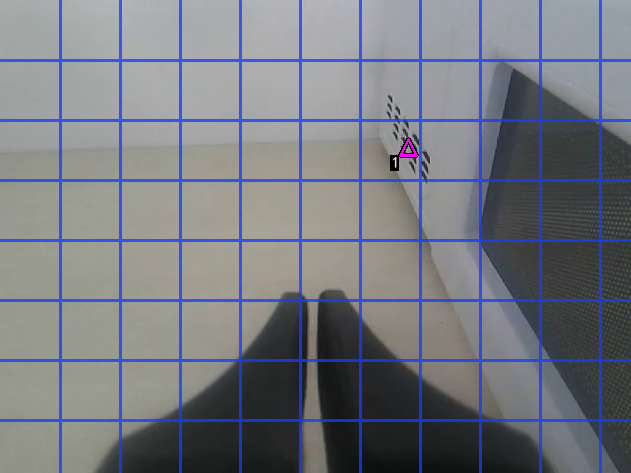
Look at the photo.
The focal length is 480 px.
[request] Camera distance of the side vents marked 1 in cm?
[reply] 47.8 centimetres
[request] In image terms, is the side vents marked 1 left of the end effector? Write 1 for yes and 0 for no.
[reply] 0
